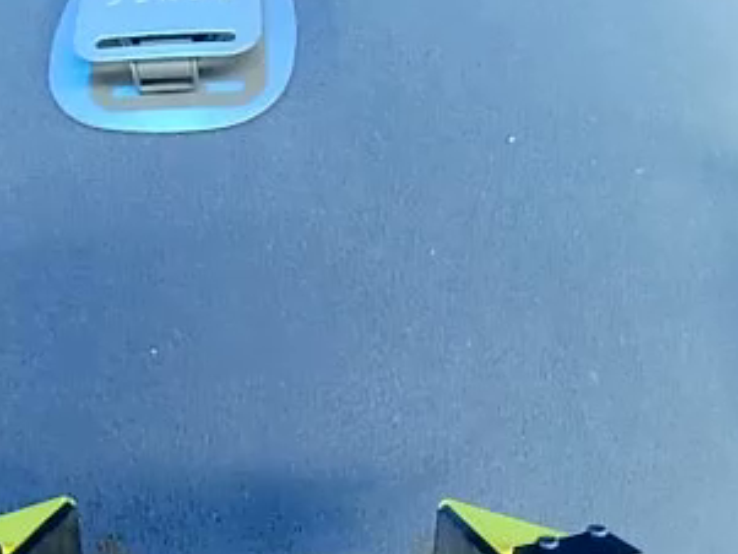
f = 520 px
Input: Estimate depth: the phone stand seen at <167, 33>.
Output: approx. 133 mm
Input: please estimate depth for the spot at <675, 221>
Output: approx. 189 mm
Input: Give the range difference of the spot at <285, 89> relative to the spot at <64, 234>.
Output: approx. 28 mm
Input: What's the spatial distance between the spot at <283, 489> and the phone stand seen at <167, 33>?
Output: approx. 135 mm
